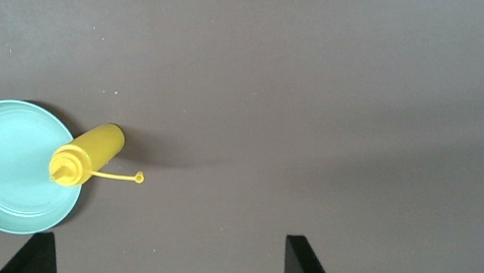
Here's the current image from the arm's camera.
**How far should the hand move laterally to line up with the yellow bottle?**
12 centimetres left.

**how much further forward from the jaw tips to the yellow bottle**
26 centimetres.

